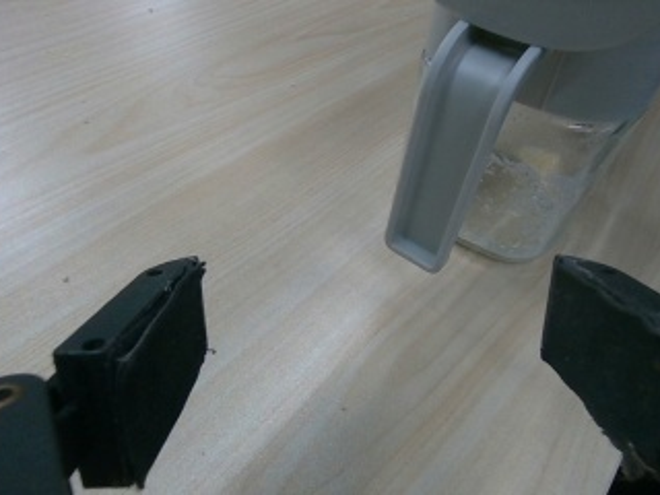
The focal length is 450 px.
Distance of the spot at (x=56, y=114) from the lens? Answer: About 22.6cm from the camera.
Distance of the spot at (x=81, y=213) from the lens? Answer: About 18.3cm from the camera.
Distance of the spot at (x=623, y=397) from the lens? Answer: About 7.1cm from the camera.
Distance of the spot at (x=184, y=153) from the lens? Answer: About 21.2cm from the camera.
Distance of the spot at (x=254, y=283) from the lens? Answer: About 16.6cm from the camera.
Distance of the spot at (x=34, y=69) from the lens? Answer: About 25.5cm from the camera.
